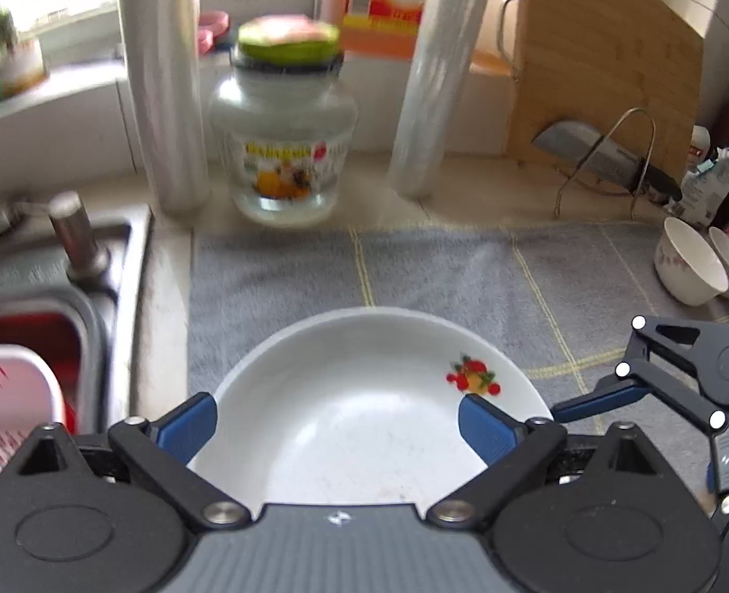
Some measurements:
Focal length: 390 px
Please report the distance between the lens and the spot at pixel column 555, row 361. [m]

0.265 m

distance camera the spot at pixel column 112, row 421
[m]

0.183 m

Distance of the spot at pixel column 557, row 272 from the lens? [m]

0.330 m

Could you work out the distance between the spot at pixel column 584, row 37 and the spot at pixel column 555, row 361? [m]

0.317 m

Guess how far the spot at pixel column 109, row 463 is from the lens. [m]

0.079 m

